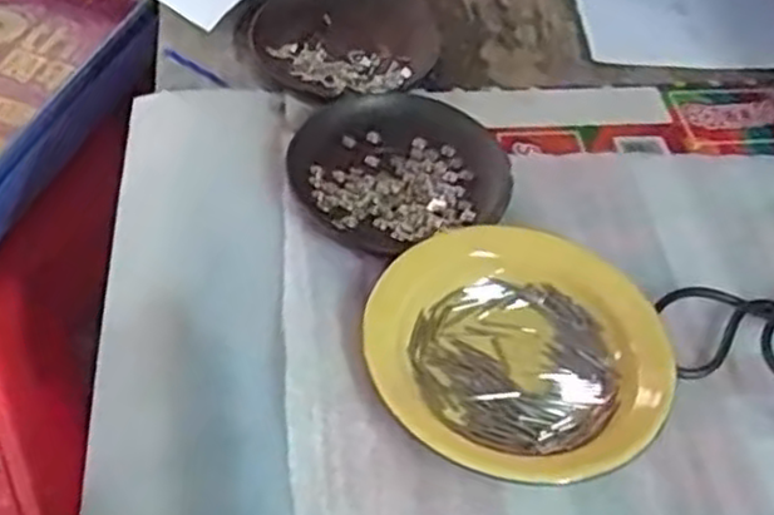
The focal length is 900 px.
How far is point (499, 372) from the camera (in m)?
0.391
